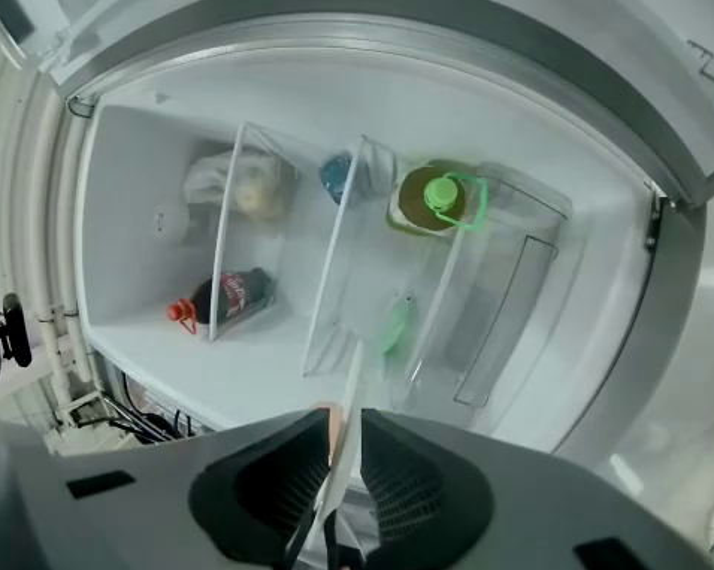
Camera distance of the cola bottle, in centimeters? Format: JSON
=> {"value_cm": 41.3}
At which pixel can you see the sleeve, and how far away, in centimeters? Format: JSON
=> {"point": null, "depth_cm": null}
